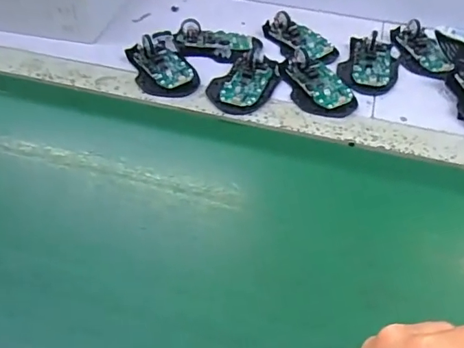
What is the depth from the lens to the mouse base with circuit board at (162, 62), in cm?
58.8
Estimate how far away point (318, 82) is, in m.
0.553
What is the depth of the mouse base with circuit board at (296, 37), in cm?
64.1
